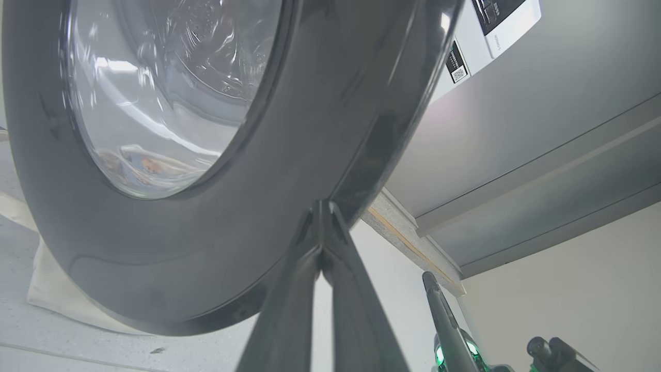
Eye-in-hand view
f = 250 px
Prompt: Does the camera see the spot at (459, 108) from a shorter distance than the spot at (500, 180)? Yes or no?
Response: yes

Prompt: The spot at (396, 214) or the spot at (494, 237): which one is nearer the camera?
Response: the spot at (396, 214)

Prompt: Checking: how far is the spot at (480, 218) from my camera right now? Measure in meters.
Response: 1.89 m

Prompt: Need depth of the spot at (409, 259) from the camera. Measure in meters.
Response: 1.75 m

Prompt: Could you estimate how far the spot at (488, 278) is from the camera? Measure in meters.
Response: 2.16 m

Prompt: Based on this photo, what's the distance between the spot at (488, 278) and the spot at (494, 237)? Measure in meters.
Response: 0.39 m

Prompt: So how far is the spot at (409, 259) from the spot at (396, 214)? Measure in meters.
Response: 0.34 m

